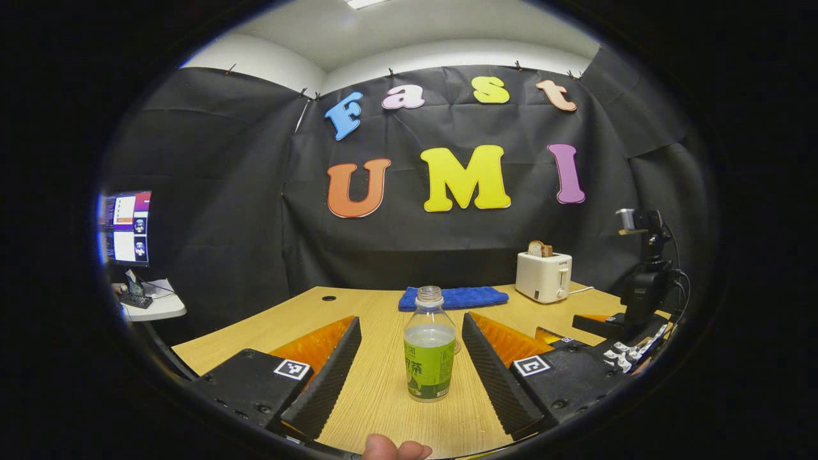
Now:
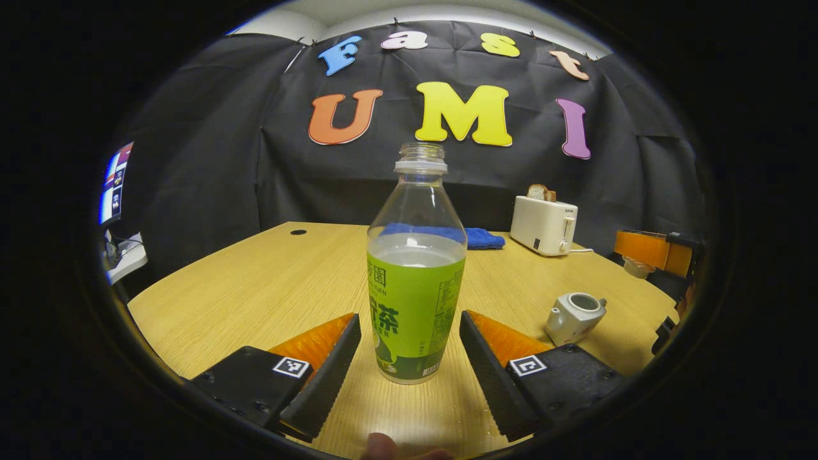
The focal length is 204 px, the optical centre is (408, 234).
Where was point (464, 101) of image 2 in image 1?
[464, 166]
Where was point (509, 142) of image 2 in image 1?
[507, 203]
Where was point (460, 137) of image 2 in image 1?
[464, 204]
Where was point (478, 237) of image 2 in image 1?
[485, 296]
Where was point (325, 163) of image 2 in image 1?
[346, 234]
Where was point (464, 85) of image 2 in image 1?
[463, 148]
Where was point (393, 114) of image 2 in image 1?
[402, 185]
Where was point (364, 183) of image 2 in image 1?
[383, 252]
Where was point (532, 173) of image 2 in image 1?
[531, 227]
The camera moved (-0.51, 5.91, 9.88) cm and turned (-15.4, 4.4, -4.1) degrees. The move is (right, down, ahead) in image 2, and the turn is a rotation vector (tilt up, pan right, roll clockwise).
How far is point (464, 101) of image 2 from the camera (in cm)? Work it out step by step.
In image 1: (464, 166)
Lens distortion: too large to triangulate
Depth ≈ 54.1 cm
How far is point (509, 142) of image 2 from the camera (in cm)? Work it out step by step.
In image 1: (507, 203)
Lens distortion: too large to triangulate
Depth ≈ 56.9 cm
